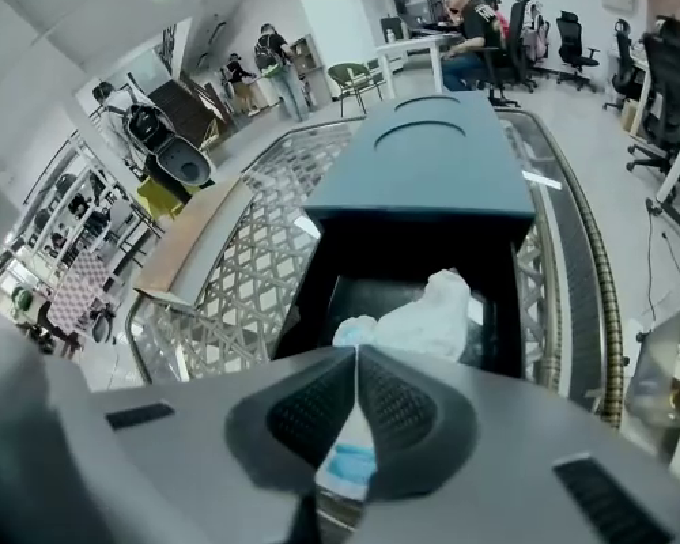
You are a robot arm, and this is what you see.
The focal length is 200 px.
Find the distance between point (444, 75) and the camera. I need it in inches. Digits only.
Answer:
42.4
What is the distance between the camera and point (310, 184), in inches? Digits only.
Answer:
12.3
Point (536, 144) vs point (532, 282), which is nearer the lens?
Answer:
point (532, 282)
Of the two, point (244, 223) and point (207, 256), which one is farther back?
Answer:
point (244, 223)
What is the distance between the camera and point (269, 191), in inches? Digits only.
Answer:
13.7
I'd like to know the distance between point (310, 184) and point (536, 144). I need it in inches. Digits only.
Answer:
14.2
